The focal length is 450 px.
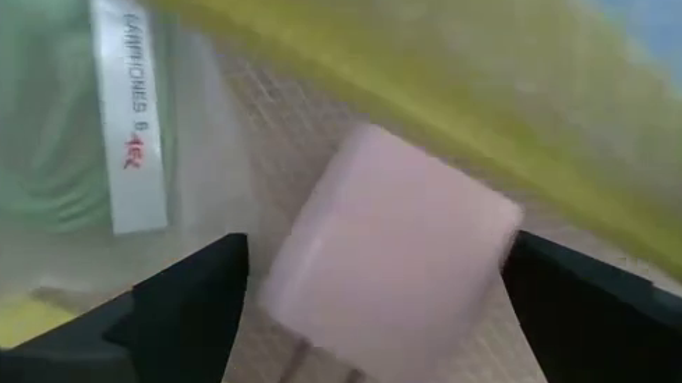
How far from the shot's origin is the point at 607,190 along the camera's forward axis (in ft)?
0.378

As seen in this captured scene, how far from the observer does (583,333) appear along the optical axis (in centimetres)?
7.7

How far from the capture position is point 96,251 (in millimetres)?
105

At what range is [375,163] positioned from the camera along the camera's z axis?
95 mm

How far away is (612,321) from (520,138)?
5.5 centimetres

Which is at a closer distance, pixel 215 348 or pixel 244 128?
pixel 215 348

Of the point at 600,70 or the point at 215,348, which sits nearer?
the point at 215,348

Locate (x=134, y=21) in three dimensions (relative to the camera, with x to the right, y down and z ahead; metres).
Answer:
(-0.052, -0.043, 0.110)

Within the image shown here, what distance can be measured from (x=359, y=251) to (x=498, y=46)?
0.066m

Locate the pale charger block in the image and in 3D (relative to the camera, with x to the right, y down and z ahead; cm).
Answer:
[385, 265], at (0.9, 1.5, 9.3)

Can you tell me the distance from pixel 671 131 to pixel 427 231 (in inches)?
2.98

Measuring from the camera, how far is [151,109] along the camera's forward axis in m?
0.110

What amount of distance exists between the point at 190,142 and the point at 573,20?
4.08 inches

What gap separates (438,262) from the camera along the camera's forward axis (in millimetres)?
92

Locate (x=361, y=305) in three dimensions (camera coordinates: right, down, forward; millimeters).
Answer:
(4, 23, 92)

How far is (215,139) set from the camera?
110mm

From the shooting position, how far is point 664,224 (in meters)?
0.116

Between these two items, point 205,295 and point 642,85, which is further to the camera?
point 642,85
